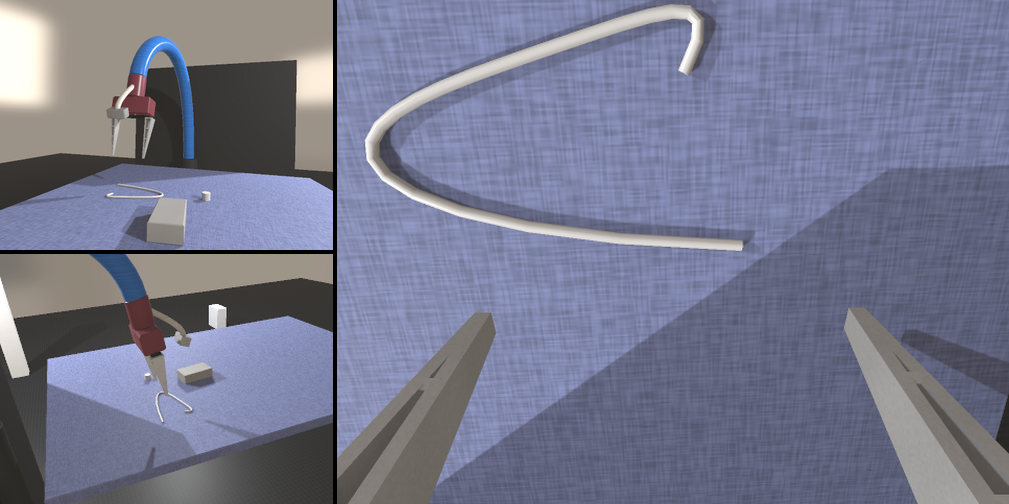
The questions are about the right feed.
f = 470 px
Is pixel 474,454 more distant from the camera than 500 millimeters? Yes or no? No.
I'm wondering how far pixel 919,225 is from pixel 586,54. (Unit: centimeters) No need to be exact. Roughly 16 centimeters.
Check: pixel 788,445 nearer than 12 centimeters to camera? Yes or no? No.
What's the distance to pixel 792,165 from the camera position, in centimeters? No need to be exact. 20 centimeters, roughly.
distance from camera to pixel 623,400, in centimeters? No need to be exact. Depth: 24 centimeters.
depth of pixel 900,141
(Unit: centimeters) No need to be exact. Its depth is about 20 centimeters.
